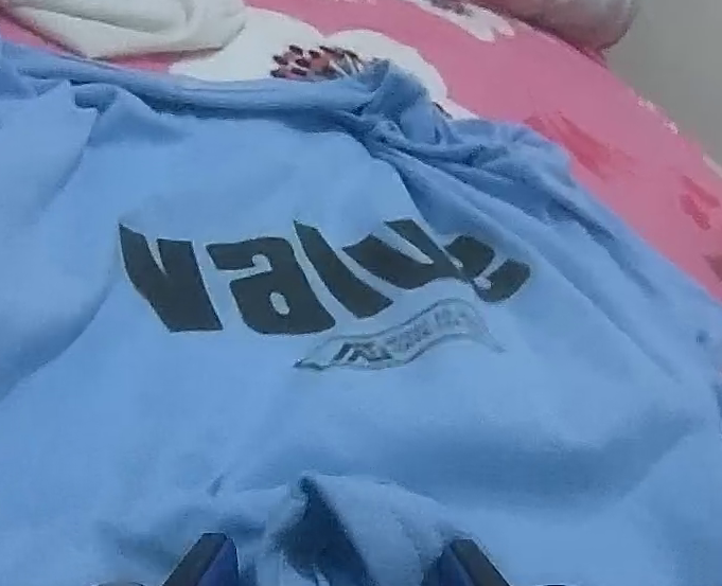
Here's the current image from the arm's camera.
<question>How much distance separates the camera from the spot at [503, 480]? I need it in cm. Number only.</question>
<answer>21.0</answer>
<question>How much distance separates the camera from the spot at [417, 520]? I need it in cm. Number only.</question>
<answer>15.8</answer>
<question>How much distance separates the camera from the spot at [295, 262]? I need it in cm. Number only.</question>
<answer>27.6</answer>
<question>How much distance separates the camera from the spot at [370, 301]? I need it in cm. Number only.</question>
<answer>26.6</answer>
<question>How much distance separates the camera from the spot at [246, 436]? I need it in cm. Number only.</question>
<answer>19.0</answer>
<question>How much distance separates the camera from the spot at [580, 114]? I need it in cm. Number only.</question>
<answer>69.8</answer>
